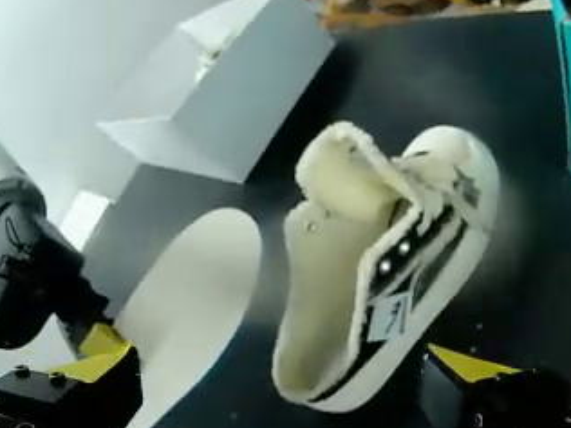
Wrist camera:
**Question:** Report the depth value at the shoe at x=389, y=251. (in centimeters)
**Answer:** 22.7 cm

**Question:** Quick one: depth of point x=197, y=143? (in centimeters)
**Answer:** 46.3 cm

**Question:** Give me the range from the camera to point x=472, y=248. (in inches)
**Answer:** 10.3 in

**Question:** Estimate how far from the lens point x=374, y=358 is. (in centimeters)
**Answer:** 25.0 cm

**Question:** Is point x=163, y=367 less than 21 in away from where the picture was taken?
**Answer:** Yes

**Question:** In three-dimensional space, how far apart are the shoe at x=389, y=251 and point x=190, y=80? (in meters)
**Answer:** 0.699 m

